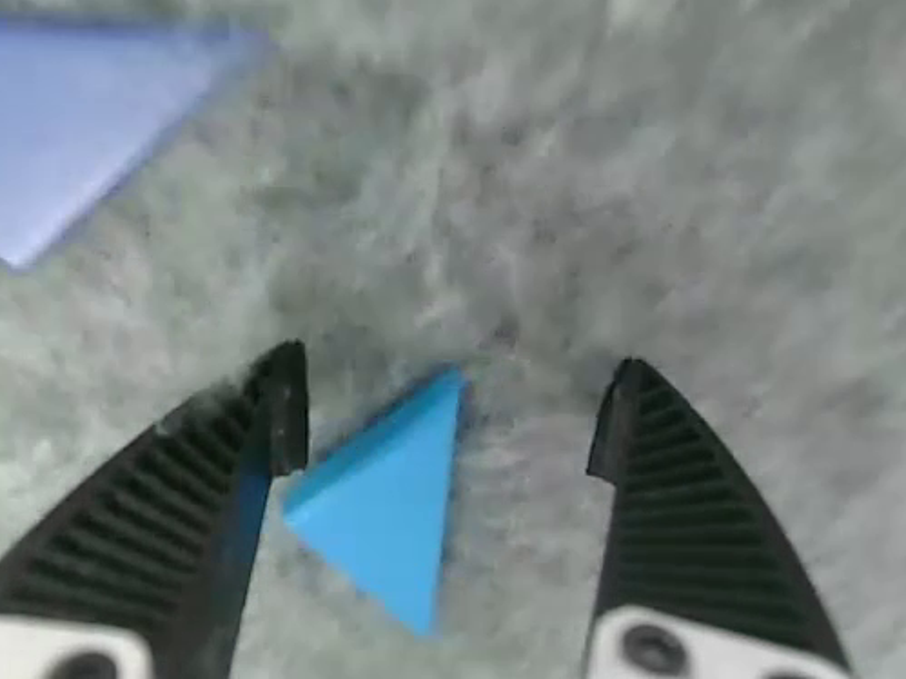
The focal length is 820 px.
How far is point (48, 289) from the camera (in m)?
0.12
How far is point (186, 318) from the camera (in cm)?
12.2
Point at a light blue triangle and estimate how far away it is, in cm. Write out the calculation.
Pixel: (369, 507)
Endpoints: (295, 485), (446, 503)
Size in pixels = sqrt((446 - 295)^2 + (503 - 485)^2) = 152 px
Physical size ≈ 2.4 cm
Depth = focal length * physical size / size in pixels = 820 * 2.4 / 152 = 12.9 cm
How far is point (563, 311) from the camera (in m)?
0.12
